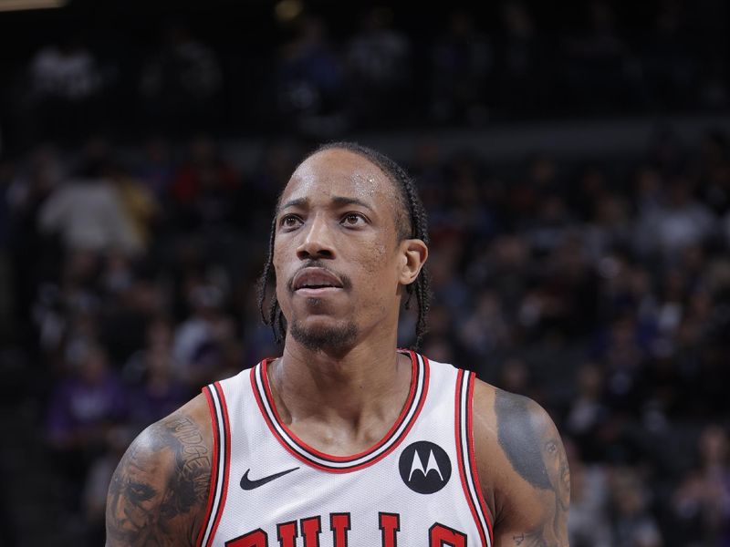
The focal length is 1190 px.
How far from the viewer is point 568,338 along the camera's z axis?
31.9ft

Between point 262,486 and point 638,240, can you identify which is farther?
point 638,240

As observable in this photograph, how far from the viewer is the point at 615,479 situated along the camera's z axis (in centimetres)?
798

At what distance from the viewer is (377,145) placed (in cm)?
1268

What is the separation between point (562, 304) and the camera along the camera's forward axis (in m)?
9.71

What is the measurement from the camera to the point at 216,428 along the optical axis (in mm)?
2998

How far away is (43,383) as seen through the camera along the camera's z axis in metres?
10.3

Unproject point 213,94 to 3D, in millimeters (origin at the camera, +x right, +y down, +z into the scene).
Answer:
(-1652, -1949, 12961)

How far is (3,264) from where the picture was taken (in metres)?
11.5

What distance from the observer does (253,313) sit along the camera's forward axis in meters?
9.58

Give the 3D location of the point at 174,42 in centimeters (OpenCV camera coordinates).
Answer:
(-200, -243, 1252)

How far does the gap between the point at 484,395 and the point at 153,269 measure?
25.5 ft

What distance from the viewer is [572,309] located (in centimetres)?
971

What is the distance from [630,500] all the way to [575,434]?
2.17 feet

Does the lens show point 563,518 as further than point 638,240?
No

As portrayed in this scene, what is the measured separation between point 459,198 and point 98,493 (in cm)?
419

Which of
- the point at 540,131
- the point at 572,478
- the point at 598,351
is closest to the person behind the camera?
the point at 572,478

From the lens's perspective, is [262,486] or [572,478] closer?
[262,486]

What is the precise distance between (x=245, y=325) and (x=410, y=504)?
22.5 ft

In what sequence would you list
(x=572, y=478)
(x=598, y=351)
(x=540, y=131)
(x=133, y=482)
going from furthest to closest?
(x=540, y=131)
(x=598, y=351)
(x=572, y=478)
(x=133, y=482)

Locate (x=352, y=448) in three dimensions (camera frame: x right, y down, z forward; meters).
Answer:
(-0.03, 0.44, 3.01)

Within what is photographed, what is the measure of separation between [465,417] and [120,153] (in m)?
10.3

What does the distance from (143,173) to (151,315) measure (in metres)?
2.72
